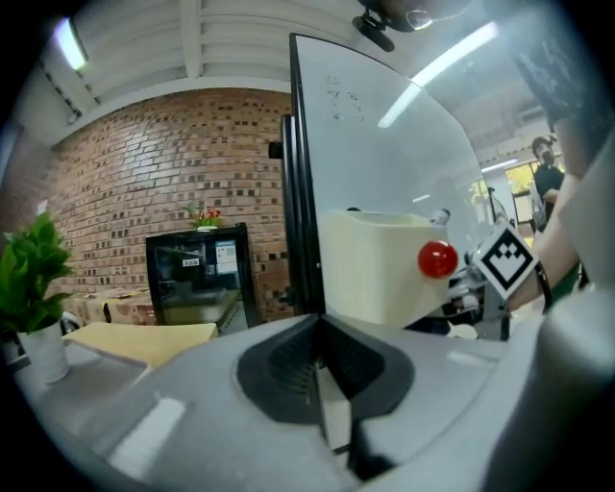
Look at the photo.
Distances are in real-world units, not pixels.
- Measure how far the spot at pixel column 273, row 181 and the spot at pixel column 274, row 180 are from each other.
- 0.4 in
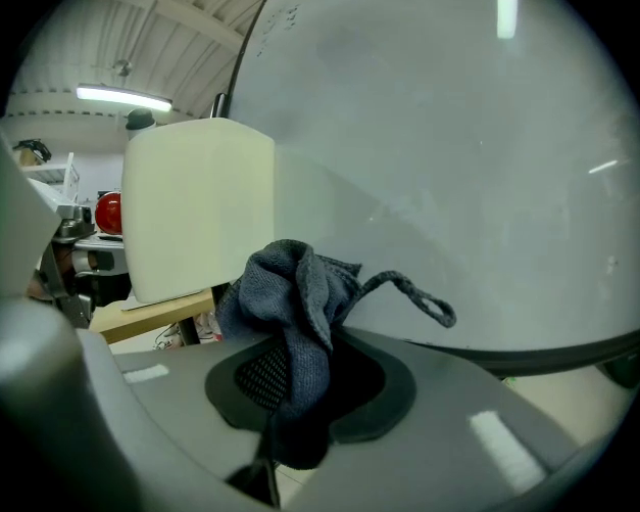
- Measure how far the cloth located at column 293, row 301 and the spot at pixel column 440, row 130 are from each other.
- 8.9 in
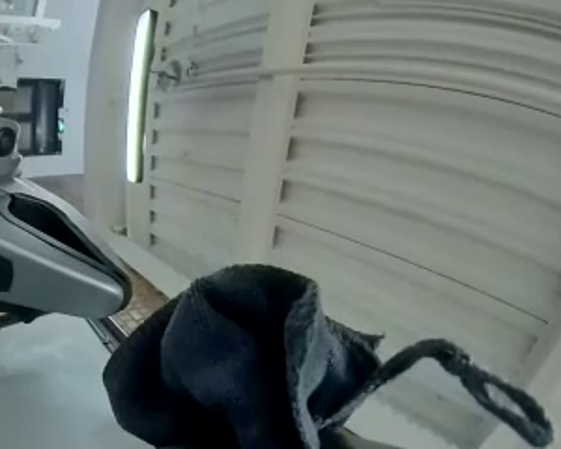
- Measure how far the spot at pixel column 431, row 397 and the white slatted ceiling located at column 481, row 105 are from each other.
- 46.6 in
